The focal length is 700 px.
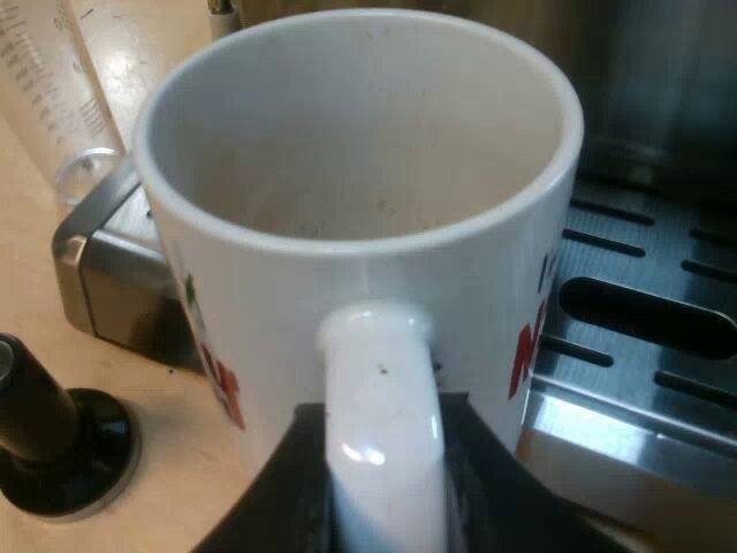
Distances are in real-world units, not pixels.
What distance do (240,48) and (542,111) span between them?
0.211 feet

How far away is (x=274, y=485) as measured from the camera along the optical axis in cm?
8.2

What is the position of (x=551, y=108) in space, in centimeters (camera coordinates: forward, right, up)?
(13.5, 3.3, 3.4)

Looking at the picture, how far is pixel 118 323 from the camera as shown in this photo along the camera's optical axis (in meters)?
0.276

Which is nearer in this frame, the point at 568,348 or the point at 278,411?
the point at 278,411

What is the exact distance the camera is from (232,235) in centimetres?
10.6

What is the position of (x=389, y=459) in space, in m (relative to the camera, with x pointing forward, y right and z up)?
(0.089, 0.001, -0.021)

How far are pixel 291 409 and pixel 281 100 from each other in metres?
0.072

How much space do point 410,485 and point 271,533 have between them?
21 millimetres

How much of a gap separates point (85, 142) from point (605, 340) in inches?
9.76

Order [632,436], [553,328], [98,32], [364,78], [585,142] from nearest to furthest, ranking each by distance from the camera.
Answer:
[364,78] → [632,436] → [553,328] → [585,142] → [98,32]

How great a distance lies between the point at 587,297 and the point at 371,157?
3.96 inches

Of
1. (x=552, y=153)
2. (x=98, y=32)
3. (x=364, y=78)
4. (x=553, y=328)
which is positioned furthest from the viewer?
(x=98, y=32)

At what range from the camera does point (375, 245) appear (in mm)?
103

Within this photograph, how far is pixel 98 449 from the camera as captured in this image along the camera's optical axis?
25.5cm

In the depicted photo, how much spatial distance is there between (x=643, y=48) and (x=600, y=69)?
0.016 m

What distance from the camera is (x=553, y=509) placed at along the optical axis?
7.6cm

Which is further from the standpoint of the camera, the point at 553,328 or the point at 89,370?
the point at 89,370

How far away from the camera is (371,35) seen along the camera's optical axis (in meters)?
0.156

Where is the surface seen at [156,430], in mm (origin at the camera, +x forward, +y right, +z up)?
(274, -86, -55)

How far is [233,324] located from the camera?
0.121 m

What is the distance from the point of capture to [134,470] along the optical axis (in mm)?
263

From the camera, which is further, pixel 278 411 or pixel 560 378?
pixel 560 378
